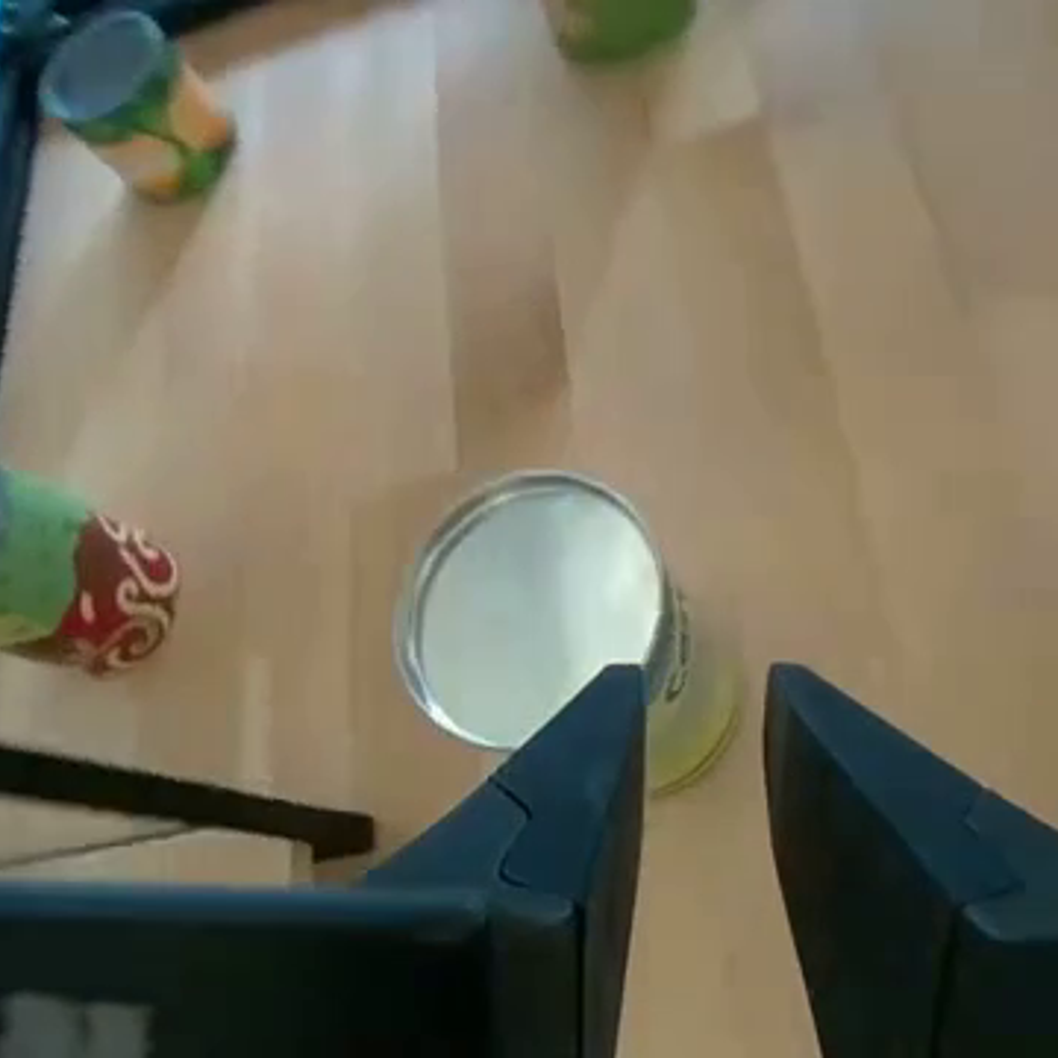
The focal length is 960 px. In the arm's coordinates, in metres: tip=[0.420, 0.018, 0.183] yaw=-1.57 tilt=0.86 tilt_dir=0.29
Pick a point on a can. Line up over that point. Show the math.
Can: at (539, 598)
Spot straight below the gripper: (854, 887)
Gap right in the image ≈ -0.058 m
Gap up in the image ≈ 0.057 m
Image right, in the arm's axes = (cos(yaw), sin(yaw)) = (cos(-1.57), sin(-1.57)) = (0.001, -1.000)
Image up, in the arm's axes = (-sin(yaw), cos(yaw)) = (1.000, 0.001)
Move = gap right × image right + gap up × image up = -0.058 × (0.001, -1.000) + 0.057 × (1.000, 0.001) = (0.057, 0.058) m
Target = tip + move = (0.420, 0.018) + (0.057, 0.058) = (0.477, 0.076) m
Length of the move = √(0.057² + 0.058²) = 0.081 m
Lined up to begin with (within 0.02 m)? 0.081 ≥ 0.02, so no
